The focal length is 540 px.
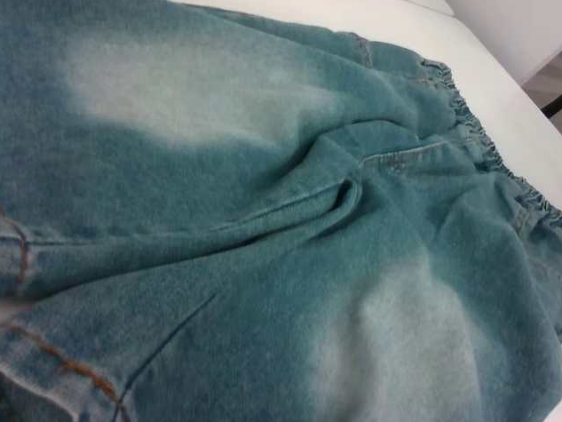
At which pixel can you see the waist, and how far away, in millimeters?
(476, 132), 515 millimeters

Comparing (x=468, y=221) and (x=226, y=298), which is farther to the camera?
(x=468, y=221)

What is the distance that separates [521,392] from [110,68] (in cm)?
29.5

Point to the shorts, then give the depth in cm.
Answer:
(263,220), 25.6 cm

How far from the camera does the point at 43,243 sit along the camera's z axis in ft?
0.607

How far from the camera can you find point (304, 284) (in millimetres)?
270

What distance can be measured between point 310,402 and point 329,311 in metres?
0.052

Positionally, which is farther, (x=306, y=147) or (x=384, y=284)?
(x=306, y=147)

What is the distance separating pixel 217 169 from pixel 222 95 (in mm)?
72

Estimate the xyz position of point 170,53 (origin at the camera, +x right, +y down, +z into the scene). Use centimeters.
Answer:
(-6.6, -9.4, 32.6)

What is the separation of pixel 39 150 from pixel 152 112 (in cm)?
7.1

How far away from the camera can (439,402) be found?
27.5 centimetres

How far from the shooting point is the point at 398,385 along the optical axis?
26.7cm

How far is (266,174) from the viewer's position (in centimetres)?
30.9

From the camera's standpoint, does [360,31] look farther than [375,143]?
Yes

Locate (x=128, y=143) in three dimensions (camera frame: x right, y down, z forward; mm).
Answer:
(-74, -33, 262)

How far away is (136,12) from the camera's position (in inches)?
12.33

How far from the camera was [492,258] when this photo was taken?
38.7cm

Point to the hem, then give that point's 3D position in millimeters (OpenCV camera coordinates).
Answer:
(50, 354), at (-67, 41, 157)

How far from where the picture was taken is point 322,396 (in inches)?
9.35
